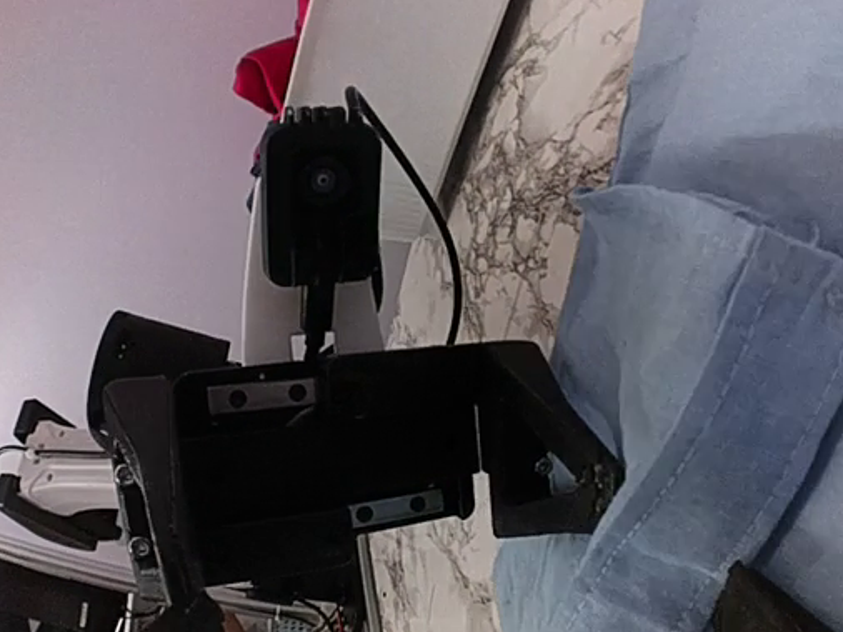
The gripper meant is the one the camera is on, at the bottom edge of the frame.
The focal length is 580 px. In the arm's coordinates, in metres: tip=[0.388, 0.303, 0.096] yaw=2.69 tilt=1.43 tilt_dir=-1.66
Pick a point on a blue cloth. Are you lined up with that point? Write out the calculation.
Blue cloth: at (797, 399)
Going straight down, the gripper lands at: (667, 630)
Gap right in the image ≈ 0.049 m
Gap up in the image ≈ 0.027 m
Image right, in the arm's axes = (cos(yaw), sin(yaw)) = (cos(2.69), sin(2.69)) = (-0.900, 0.436)
Image up, in the arm's axes = (-sin(yaw), cos(yaw)) = (-0.436, -0.900)
Move = gap right × image right + gap up × image up = 0.049 × (-0.900, 0.436) + 0.027 × (-0.436, -0.900) = (-0.056, -0.003) m
Goal = tip + move = (0.388, 0.303) + (-0.056, -0.003) = (0.332, 0.300) m
Distance to move = √((-0.056)² + (-0.003)²) = 0.056 m
Lined up (within 0.02 m)? 0.056 ≥ 0.02, so no
